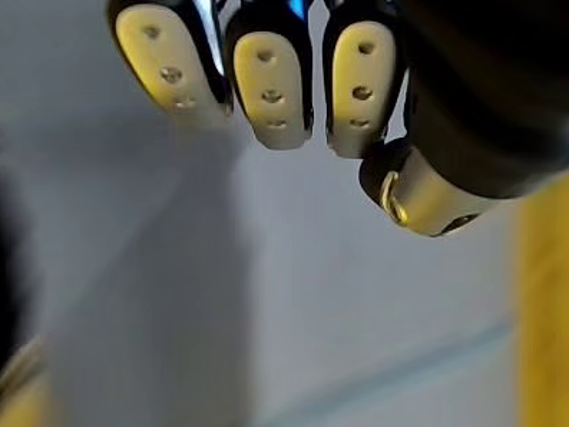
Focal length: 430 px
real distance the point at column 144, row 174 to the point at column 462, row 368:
33.5 inches
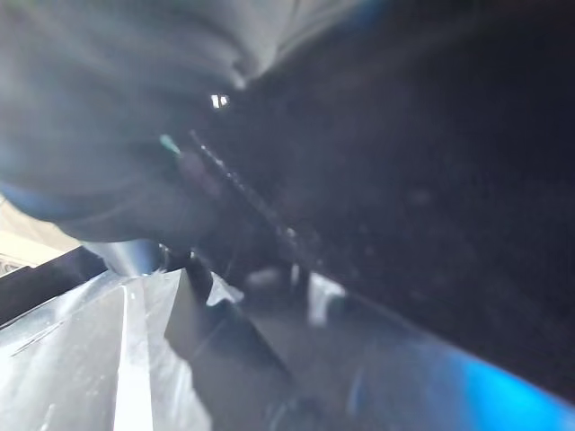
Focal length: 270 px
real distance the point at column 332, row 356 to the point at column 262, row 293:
1.0 inches
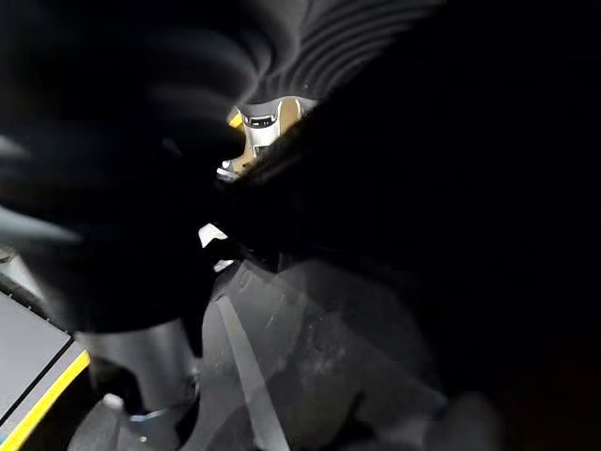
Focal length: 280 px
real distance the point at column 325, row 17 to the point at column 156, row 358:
3.5 inches
